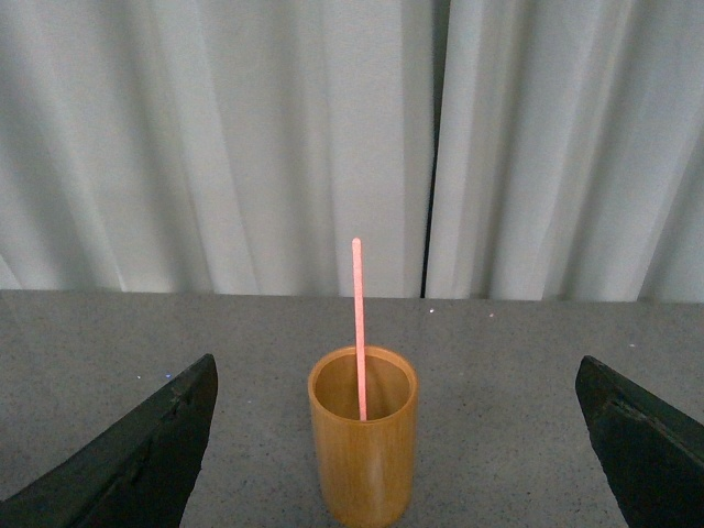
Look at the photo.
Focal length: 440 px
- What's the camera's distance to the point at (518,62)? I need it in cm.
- 50.3 cm
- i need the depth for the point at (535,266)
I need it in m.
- 0.606 m
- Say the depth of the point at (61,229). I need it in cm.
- 66.7 cm
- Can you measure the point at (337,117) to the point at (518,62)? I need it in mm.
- 219 mm
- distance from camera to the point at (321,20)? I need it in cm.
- 48.2 cm
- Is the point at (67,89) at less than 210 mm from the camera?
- no
